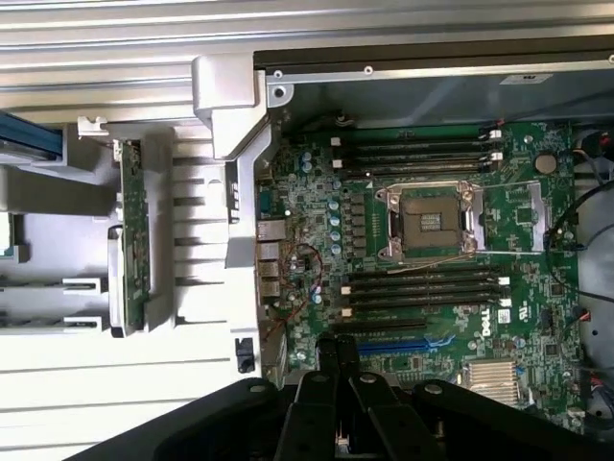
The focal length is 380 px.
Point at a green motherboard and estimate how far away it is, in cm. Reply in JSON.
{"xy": [382, 245], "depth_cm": 35.9}
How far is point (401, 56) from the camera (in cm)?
20.9
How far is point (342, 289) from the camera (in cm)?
34.3
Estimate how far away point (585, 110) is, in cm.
32.5
